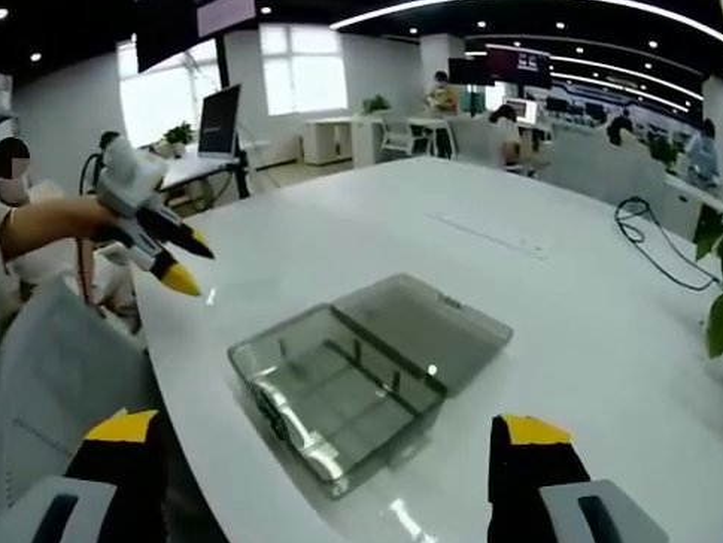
How far back from the lens is the open plastic box seen at [365, 373]? -> approximately 29.8 cm
Tell me how far into the scene the spot at [154, 330] sits, measured from the camera. -> approximately 35.6 cm
Distance between the open plastic box seen at [365, 373] and the spot at [461, 182] please -> approximately 77.8 cm
Find the depth of the spot at [385, 175]. -> approximately 100.2 cm
camera distance: the spot at [461, 182] less than the spot at [282, 476]? -> no
What's the distance to the spot at [559, 172] from the camera position? -> approximately 95.0 cm
Along the viewing direction, how far away is the spot at [233, 328]? -> approximately 36.1 cm
What's the camera's distance to the spot at [494, 76]? -> approximately 219.6 cm
